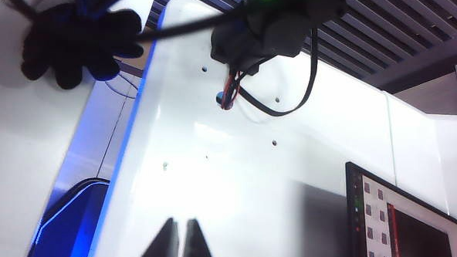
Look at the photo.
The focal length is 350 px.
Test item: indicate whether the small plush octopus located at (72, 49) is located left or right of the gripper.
Left
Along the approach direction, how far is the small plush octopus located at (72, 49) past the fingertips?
181 mm
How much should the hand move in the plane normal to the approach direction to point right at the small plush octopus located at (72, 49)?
Left 102 mm, down 27 mm
